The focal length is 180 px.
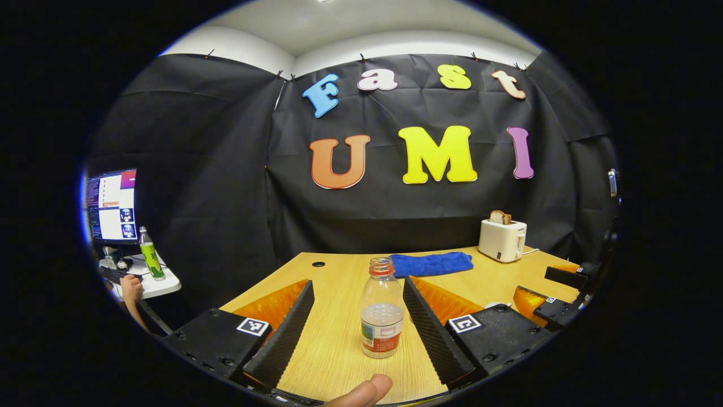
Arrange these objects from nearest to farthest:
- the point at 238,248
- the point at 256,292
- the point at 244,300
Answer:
the point at 244,300
the point at 256,292
the point at 238,248

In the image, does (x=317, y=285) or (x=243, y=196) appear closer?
(x=317, y=285)

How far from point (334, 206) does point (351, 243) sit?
0.202 metres

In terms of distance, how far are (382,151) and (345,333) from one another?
29.23 inches

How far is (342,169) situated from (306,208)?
260 millimetres

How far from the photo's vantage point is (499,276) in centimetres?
40.2

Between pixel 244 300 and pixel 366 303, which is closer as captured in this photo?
pixel 366 303

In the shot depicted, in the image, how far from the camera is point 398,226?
0.736 meters

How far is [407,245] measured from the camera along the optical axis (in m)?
0.746

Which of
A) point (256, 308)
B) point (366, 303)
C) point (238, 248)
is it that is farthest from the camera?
point (238, 248)

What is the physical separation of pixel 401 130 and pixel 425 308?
2.621 feet

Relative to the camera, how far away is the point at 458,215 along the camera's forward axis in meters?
0.703

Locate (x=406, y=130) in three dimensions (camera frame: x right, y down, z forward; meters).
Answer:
(0.205, -0.389, 0.723)

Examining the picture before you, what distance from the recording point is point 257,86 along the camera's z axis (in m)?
0.706

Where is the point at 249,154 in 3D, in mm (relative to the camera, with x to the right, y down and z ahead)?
(-538, -292, 726)

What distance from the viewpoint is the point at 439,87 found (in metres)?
0.698

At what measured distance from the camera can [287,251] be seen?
0.845m

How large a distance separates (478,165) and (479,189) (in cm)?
12.5

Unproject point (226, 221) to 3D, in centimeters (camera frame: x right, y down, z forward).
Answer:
(-58.3, 7.3, 62.5)

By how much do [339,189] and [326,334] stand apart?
0.635 meters

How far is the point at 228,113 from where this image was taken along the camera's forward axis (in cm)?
60.0

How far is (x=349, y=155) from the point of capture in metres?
0.779

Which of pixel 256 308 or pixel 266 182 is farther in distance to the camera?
pixel 266 182
